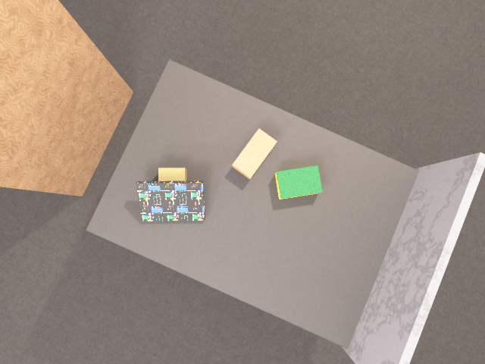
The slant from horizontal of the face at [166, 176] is 0°.
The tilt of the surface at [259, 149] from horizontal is 0°.
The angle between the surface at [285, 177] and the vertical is 90°.
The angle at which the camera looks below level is 85°.
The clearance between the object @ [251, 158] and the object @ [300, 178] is 4.7 centimeters.
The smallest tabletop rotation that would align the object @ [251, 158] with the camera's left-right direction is 54°.
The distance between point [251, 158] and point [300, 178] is 14.1 centimeters.
